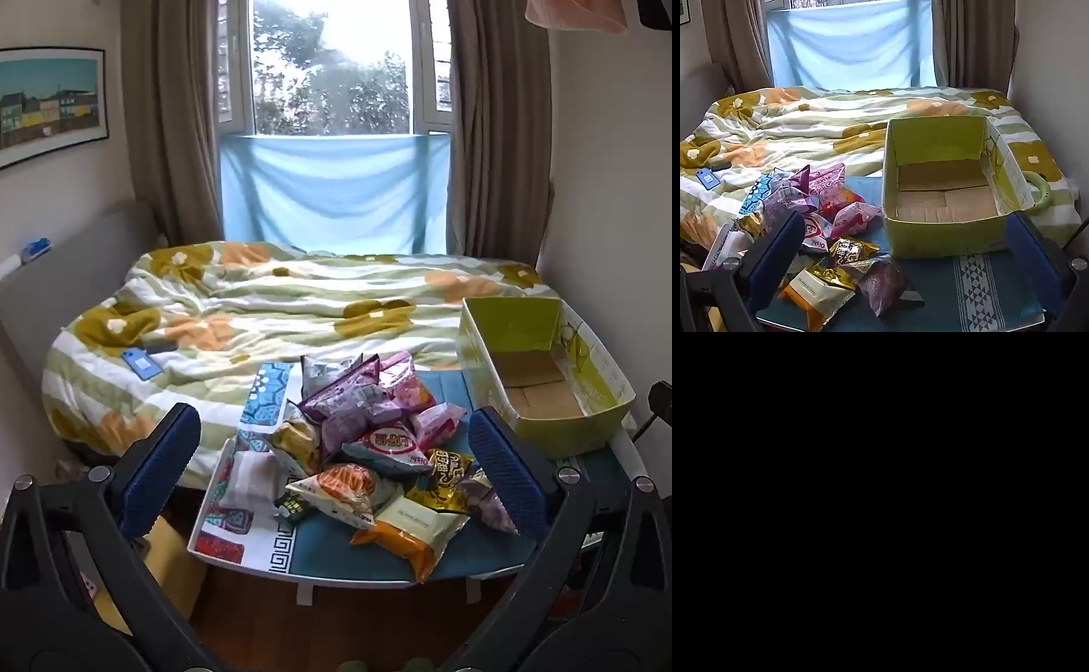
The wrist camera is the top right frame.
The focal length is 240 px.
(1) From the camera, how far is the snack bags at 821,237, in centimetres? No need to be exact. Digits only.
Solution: 40
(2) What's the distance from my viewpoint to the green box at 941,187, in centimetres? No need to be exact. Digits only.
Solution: 55
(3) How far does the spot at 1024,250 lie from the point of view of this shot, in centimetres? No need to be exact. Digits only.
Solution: 9
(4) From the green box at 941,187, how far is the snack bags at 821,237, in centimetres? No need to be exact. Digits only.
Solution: 30
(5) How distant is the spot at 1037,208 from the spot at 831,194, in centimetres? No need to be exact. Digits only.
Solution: 62
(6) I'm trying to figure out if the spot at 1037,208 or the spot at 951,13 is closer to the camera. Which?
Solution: spot at 1037,208
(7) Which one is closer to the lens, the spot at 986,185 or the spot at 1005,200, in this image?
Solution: spot at 1005,200
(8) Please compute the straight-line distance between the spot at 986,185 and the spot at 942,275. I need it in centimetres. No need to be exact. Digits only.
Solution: 25
